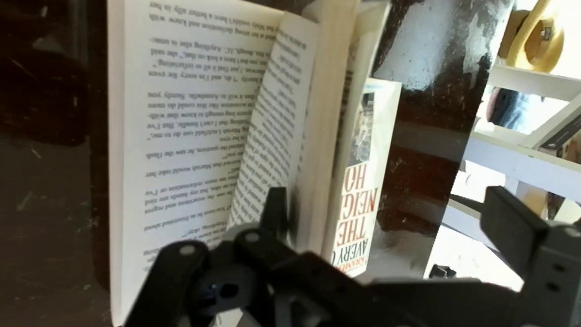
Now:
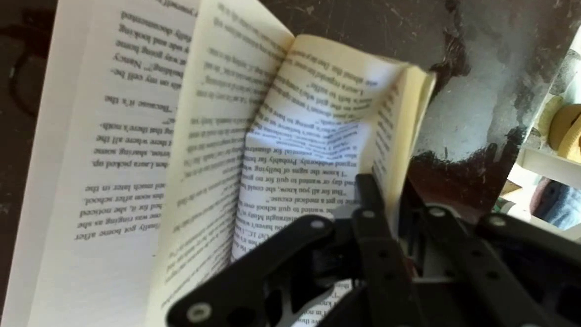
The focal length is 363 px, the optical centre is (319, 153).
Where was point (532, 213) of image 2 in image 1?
[489, 120]
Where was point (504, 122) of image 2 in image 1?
[476, 51]
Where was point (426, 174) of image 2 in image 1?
[417, 111]
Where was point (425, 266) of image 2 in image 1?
on the gripper
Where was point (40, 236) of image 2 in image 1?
[125, 237]
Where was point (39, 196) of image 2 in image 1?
[119, 205]
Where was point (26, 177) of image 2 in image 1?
[107, 191]
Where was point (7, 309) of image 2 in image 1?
[115, 302]
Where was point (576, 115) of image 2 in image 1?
[521, 21]
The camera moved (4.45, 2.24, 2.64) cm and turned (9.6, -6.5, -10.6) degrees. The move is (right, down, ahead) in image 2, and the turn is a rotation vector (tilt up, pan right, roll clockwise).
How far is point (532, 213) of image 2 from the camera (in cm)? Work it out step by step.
Same point in image 1: (489, 120)
Lens distortion: small
With the camera's turn undone = (489, 120) rotated by (-9.6, 6.5, 10.6) degrees = (541, 219)
Parallax in x = 541 − 532 = 9 px, too small to triangulate
Depth ≈ 123.6 cm
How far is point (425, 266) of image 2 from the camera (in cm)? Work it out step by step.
Same point in image 1: it moves with the camera, so can't triangulate
Depth ≈ 12.6 cm
